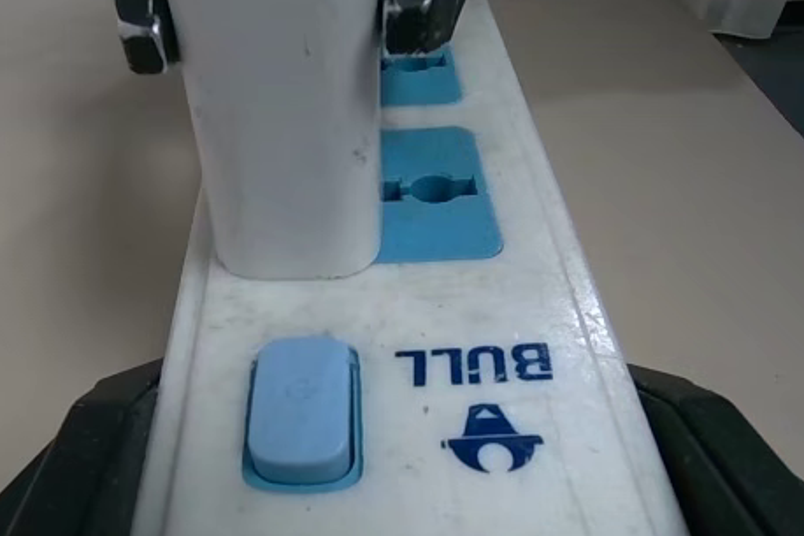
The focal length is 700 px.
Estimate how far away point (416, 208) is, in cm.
10.2
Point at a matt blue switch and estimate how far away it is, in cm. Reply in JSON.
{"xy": [302, 415], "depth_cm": 7.4}
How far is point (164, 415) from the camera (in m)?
0.08
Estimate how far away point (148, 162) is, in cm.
17.3
